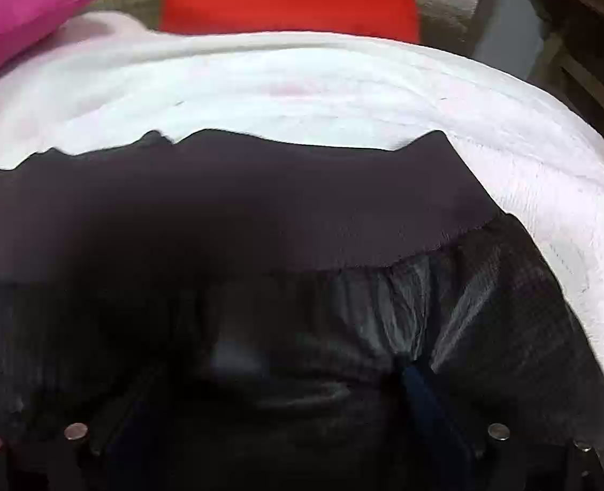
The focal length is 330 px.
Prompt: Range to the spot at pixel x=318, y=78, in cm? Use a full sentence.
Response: The z-distance from the camera to the spot at pixel x=318, y=78 is 29.1 cm.

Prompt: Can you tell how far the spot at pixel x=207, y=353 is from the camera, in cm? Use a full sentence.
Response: The camera is separated from the spot at pixel x=207, y=353 by 11.6 cm.

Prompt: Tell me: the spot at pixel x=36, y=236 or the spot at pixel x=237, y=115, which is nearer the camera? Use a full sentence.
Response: Comparing the spot at pixel x=36, y=236 and the spot at pixel x=237, y=115, the smaller distance from the camera belongs to the spot at pixel x=36, y=236.

